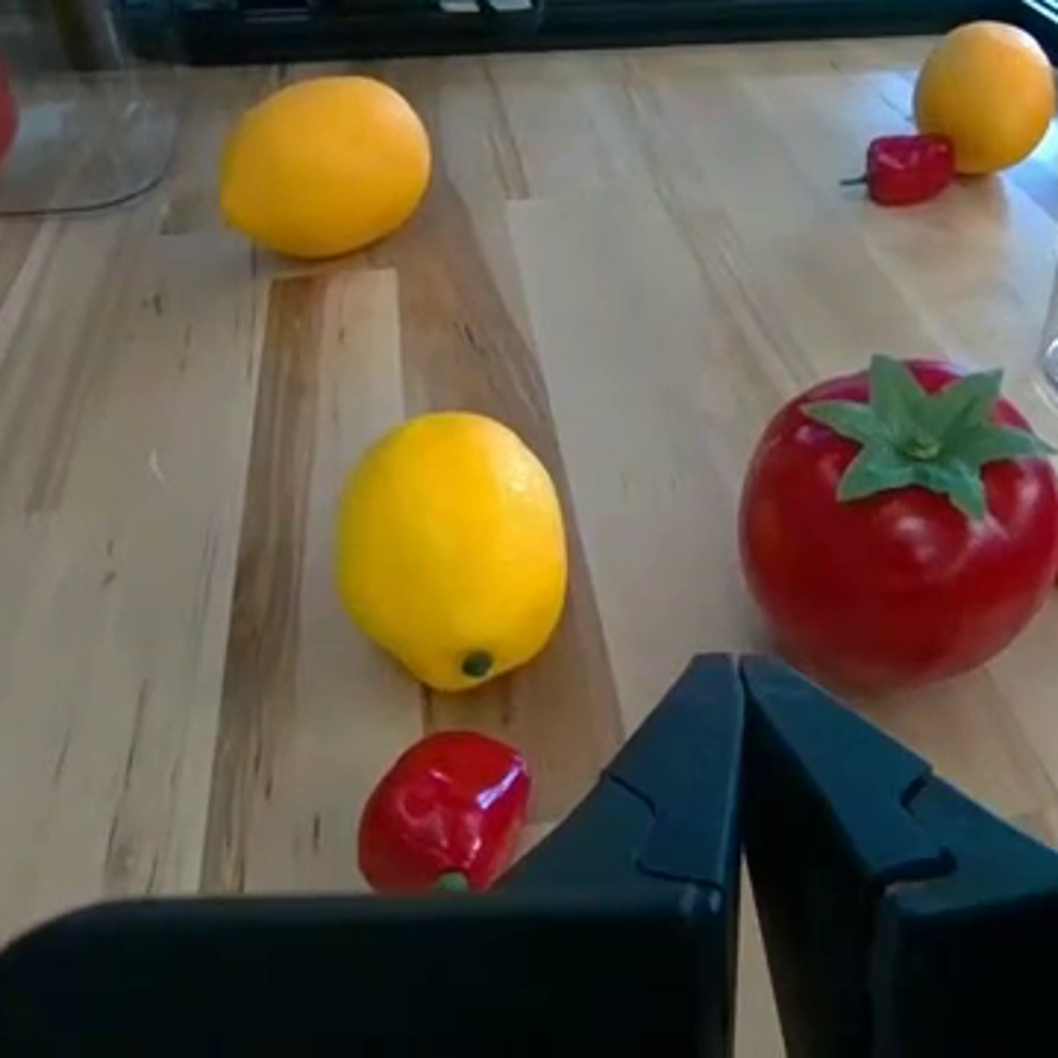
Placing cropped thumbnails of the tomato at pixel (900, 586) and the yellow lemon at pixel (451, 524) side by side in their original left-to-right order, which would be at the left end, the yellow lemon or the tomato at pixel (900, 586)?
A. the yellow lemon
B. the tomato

A.

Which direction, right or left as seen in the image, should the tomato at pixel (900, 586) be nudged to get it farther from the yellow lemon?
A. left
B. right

B.

